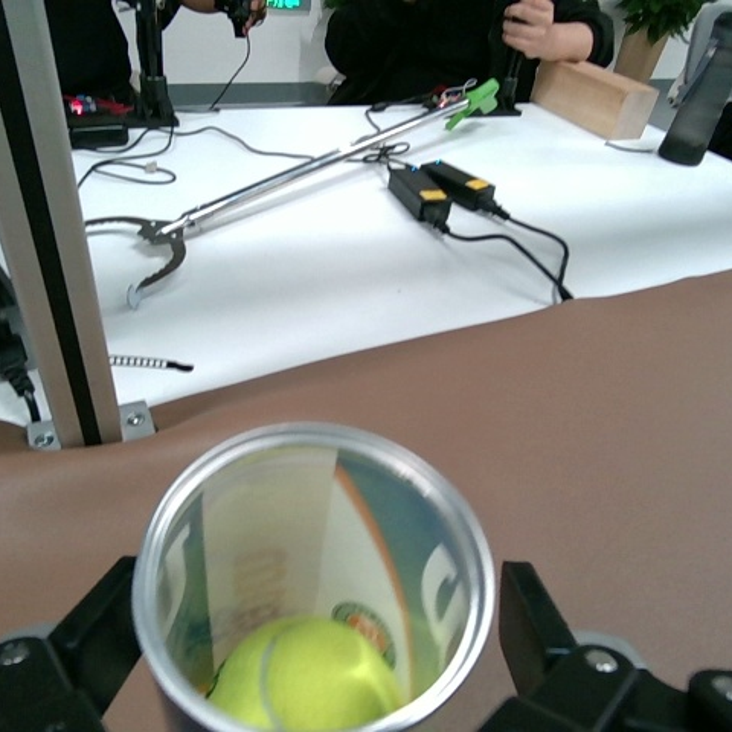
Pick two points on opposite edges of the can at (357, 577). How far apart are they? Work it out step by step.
Physical size: about 8.0 cm
Edges: (134, 577), (494, 577)
Size in pixels = 494 - 134 = 360 px
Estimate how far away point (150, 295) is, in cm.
55.8
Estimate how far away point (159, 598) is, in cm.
13.2
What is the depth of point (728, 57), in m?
0.950
